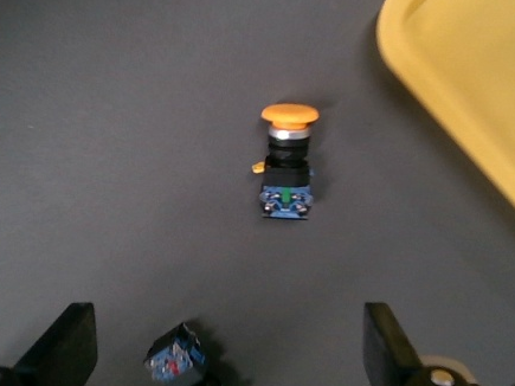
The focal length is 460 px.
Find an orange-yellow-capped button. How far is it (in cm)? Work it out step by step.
Pixel: (285, 115)
Endpoints: (262, 116), (317, 116)
Apparent size = 317 - 262 = 55 px
Actual size ≈ 3.8 cm
Distance from the camera = focal length * actual size / apparent size = 460 * 3.8 / 55 = 31.8 cm
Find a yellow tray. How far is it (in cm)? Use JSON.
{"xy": [503, 29], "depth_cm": 31.1}
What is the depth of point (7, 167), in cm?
35.9
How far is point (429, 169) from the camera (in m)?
0.340
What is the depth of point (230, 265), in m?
0.368
